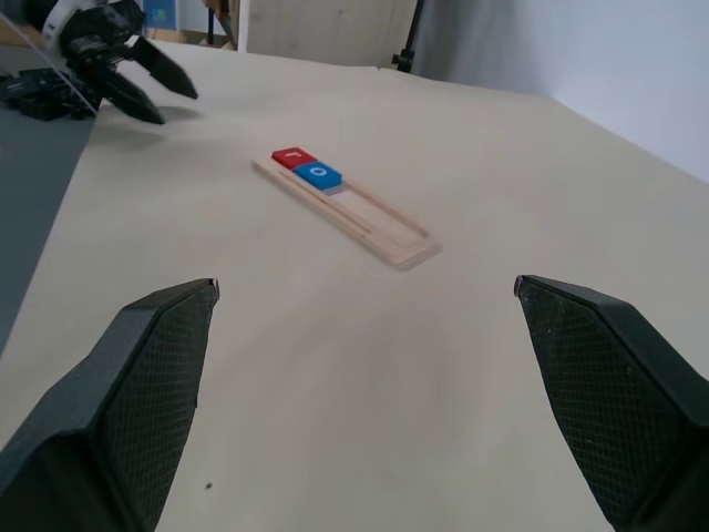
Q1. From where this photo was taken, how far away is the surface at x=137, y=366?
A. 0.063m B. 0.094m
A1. A

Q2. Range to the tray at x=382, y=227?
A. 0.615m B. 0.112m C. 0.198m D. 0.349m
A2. D

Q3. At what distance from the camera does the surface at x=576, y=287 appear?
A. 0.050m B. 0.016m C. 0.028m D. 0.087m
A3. D

